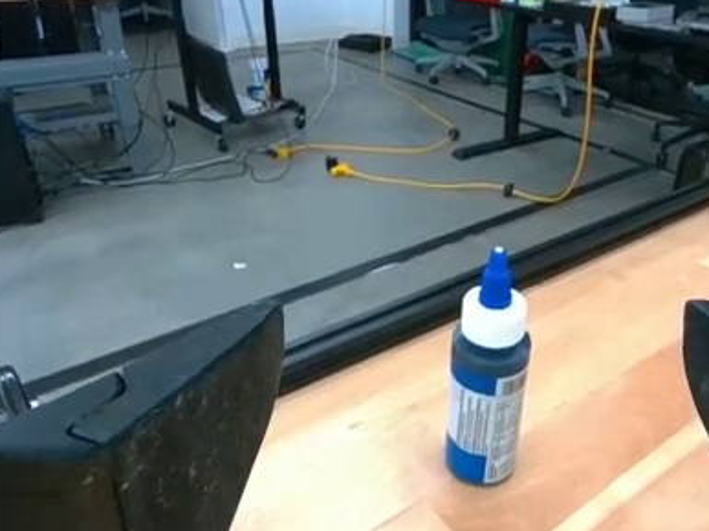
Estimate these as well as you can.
How far off is the blue-capped bottle at x=490, y=343 from the fingertips in each gripper direction? Give it in cm. right 1.3 centimeters, then down 7.2 centimeters, then forward 11.7 centimeters
